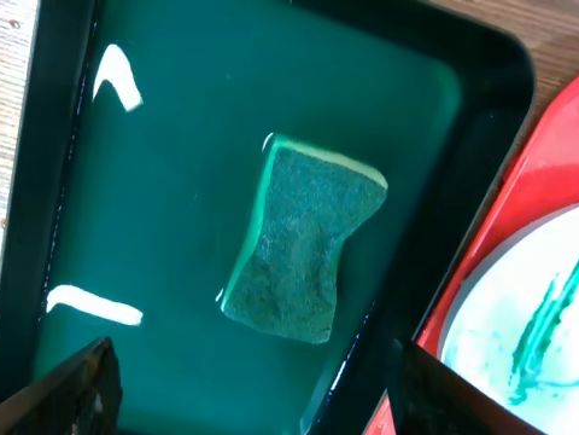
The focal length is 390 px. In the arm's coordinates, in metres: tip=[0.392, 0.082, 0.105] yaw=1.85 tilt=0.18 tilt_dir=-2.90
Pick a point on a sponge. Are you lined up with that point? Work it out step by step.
Sponge: pixel (302, 236)
Spot straight below the gripper: (251, 239)
Offset right in the picture: about 0.023 m
Offset up in the picture: about 0.003 m
Picture right, in the arm's axes = (cos(yaw), sin(yaw)) = (cos(1.85), sin(1.85)) = (-0.276, 0.961)
Picture up, in the arm's axes = (-sin(yaw), cos(yaw)) = (-0.961, -0.276)
Move = offset right * picture right + offset up * picture up = 0.023 * (-0.276, 0.961) + 0.003 * (-0.961, -0.276) = (-0.009, 0.021) m
Goal = tip + move = (0.392, 0.082) + (-0.009, 0.021) = (0.383, 0.103) m
Length of the move = sqrt((-0.009)^2 + 0.021^2) = 0.023 m
Lined up (within 0.02 m)? 0.023 >= 0.02, so no
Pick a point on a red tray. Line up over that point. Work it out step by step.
Red tray: pixel (549, 170)
Spot straight below the gripper: (251, 239)
Offset right in the picture: about 0.151 m
Offset up in the picture: about 0.030 m
Picture right, in the arm's axes = (cos(yaw), sin(yaw)) = (cos(1.85), sin(1.85)) = (-0.276, 0.961)
Picture up, in the arm's axes = (-sin(yaw), cos(yaw)) = (-0.961, -0.276)
Move = offset right * picture right + offset up * picture up = 0.151 * (-0.276, 0.961) + 0.030 * (-0.961, -0.276) = (-0.071, 0.137) m
Goal = tip + move = (0.392, 0.082) + (-0.071, 0.137) = (0.321, 0.219) m
Length of the move = sqrt((-0.071)^2 + 0.137^2) = 0.154 m
Lined up already (within 0.02 m)? 0.154 >= 0.02, so no
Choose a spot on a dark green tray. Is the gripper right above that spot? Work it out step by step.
Dark green tray: pixel (170, 145)
Spot straight below the gripper: (251, 239)
Offset right in the picture: about -0.040 m
Offset up in the picture: about 0.039 m
Picture right, in the arm's axes = (cos(yaw), sin(yaw)) = (cos(1.85), sin(1.85)) = (-0.276, 0.961)
Picture up, in the arm's axes = (-sin(yaw), cos(yaw)) = (-0.961, -0.276)
Move = offset right * picture right + offset up * picture up = -0.040 * (-0.276, 0.961) + 0.039 * (-0.961, -0.276) = (-0.026, -0.049) m
Goal = tip + move = (0.392, 0.082) + (-0.026, -0.049) = (0.366, 0.033) m
Length of the move = sqrt((-0.026)^2 + (-0.049)^2) = 0.055 m
Lined up (within 0.02 m)? 0.055 >= 0.02, so no
